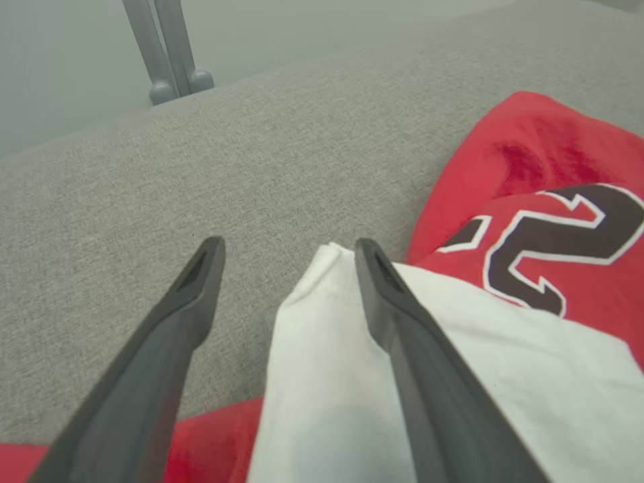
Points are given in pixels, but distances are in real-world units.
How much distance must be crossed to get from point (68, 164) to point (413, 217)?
0.744ft

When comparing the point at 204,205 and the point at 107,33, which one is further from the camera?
the point at 107,33

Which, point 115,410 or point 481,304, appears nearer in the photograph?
point 115,410

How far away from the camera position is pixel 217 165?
0.655 feet

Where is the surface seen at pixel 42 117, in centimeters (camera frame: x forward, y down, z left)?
(42.0, -18.4, 41.0)

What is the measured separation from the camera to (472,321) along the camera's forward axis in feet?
0.348

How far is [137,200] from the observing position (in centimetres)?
17.9

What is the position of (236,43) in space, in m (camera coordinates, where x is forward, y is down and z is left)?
(0.518, -0.330, 0.141)

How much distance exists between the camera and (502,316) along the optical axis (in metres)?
0.109

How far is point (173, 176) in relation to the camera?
0.192 m

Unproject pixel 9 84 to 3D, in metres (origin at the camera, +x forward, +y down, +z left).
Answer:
(0.370, -0.212, 0.416)

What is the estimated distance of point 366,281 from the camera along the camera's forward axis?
94 mm

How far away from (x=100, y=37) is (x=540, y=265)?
550mm

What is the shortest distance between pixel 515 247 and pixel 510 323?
3.3cm

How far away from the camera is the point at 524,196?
137mm

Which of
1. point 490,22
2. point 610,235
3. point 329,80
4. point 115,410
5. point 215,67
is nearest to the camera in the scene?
point 115,410

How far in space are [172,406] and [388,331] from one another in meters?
0.052

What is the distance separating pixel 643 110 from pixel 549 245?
23.4 centimetres

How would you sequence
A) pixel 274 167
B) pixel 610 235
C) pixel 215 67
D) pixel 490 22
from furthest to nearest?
pixel 215 67 → pixel 490 22 → pixel 274 167 → pixel 610 235

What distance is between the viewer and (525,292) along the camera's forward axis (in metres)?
0.126

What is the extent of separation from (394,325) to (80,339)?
0.135 m

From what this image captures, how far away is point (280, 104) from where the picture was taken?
246 millimetres
